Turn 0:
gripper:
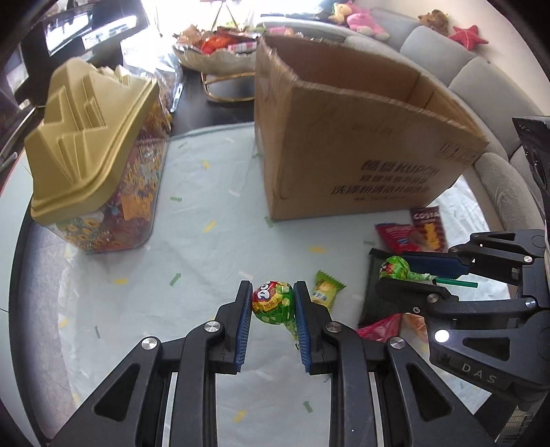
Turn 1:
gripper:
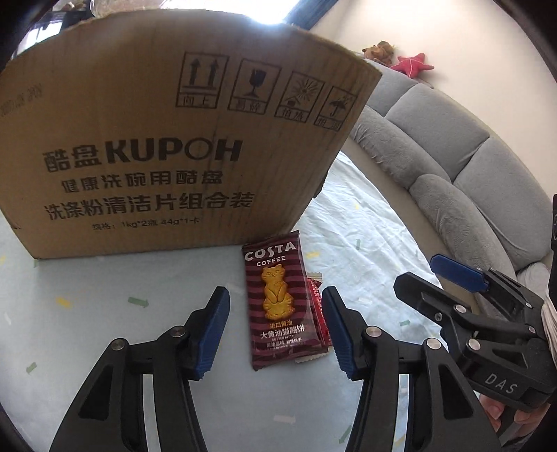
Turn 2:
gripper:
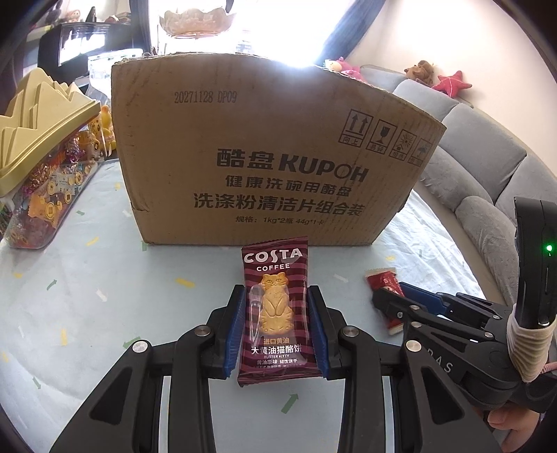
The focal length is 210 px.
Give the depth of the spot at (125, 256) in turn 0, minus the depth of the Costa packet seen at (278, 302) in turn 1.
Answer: 6.0 cm
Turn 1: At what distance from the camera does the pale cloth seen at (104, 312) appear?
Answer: 9.9 cm
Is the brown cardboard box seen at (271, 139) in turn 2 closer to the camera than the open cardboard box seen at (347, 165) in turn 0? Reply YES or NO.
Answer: YES
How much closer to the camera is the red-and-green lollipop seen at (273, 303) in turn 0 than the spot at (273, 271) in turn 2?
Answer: 2.3 cm
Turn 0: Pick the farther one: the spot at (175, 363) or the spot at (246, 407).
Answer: the spot at (246, 407)
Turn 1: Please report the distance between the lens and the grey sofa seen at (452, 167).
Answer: 92.7 cm
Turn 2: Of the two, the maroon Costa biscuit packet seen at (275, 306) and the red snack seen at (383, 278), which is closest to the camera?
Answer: the maroon Costa biscuit packet
